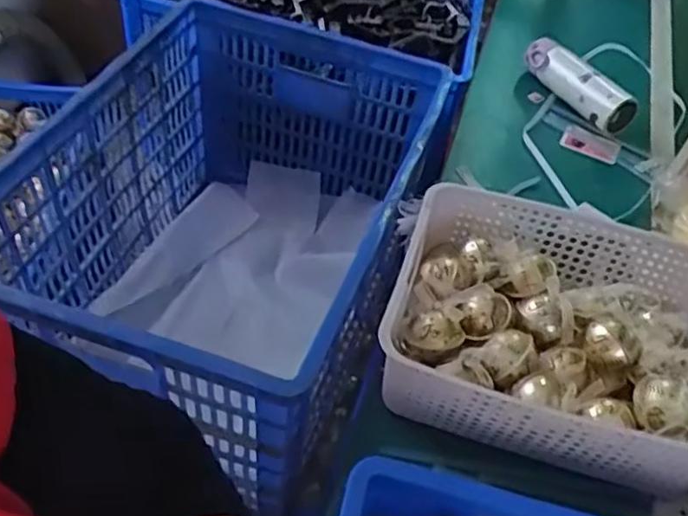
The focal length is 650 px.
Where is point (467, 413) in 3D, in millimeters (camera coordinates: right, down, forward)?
(119, 150, 625)

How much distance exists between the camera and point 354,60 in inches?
41.77

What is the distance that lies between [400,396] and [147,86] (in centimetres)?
62.1

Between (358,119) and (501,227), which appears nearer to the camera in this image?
(501,227)

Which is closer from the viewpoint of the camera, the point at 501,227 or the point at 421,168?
the point at 501,227

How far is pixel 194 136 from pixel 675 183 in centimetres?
80.6

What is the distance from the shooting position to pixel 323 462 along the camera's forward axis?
3.400ft

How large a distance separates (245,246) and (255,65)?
0.33 meters

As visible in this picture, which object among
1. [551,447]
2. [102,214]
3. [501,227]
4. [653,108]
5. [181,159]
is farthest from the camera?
[181,159]

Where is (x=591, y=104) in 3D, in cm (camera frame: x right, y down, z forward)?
(38.7, -24.0, 103.2)

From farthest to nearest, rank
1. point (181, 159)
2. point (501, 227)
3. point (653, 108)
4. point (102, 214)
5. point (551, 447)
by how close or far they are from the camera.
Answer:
1. point (181, 159)
2. point (653, 108)
3. point (102, 214)
4. point (501, 227)
5. point (551, 447)

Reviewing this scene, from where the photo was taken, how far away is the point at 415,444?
2.284ft

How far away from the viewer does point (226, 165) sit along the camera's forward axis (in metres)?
1.29

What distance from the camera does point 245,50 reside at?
1113 millimetres

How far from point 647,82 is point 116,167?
90.4cm

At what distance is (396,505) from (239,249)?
758 millimetres

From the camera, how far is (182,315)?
113.7 centimetres

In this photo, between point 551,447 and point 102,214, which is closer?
point 551,447

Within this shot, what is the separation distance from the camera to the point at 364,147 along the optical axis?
119.3cm

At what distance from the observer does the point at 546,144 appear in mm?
1043

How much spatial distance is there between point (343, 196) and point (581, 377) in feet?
2.33

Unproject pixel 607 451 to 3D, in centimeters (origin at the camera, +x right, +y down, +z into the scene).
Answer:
(24.5, 18.0, 60.2)

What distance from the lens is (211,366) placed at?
0.64 meters
